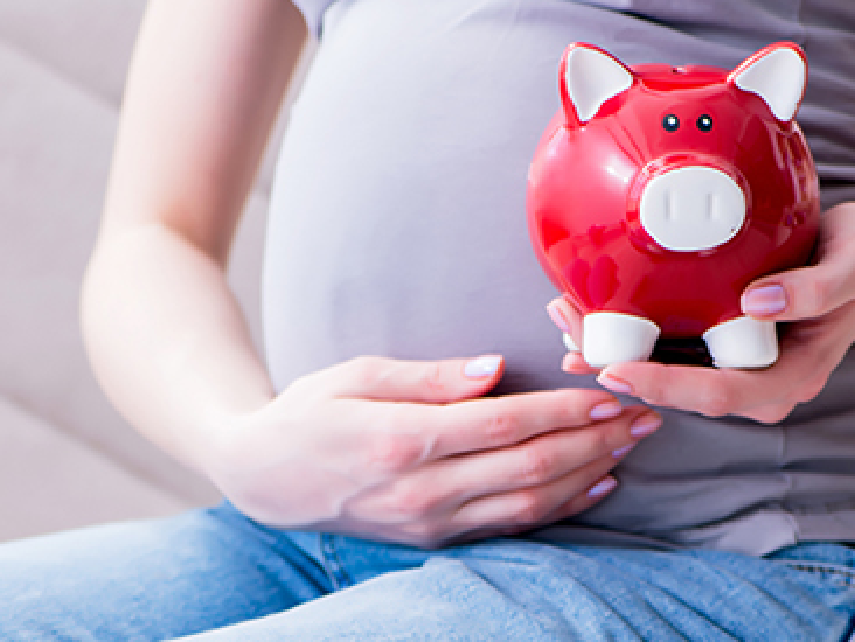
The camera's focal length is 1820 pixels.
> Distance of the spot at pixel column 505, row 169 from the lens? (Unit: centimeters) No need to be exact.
81 centimeters
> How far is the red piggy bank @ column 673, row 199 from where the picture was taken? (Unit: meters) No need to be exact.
0.69 meters
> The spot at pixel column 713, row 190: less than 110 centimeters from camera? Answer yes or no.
yes
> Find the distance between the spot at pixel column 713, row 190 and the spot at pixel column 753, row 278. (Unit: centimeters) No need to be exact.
4 centimeters
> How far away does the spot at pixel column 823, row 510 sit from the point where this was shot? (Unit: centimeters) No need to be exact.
79 centimeters
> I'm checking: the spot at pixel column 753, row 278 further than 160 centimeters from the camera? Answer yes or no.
no
